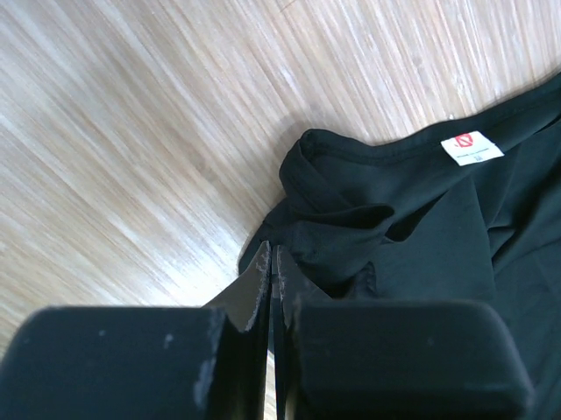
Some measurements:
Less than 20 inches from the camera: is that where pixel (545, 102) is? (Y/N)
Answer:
Y
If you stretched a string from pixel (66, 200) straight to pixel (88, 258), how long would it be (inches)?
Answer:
1.2 inches
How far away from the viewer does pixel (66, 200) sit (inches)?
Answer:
6.3 inches
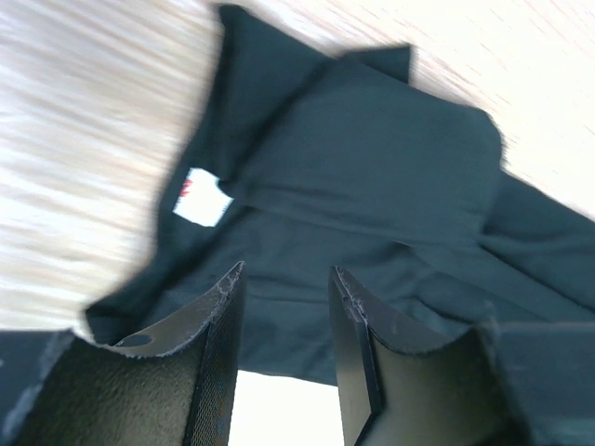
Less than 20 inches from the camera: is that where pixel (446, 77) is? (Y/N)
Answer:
Y
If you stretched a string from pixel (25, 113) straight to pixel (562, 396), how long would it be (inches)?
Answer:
9.0 inches
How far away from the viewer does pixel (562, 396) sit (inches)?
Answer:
1.2 inches
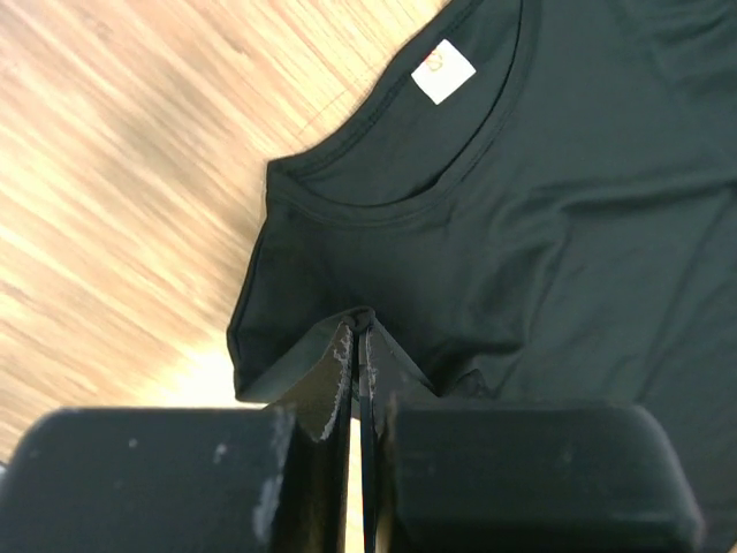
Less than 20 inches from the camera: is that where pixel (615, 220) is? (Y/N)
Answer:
Y
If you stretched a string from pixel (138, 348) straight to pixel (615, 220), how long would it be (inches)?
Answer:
12.6 inches
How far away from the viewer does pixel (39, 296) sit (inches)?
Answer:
8.7 inches
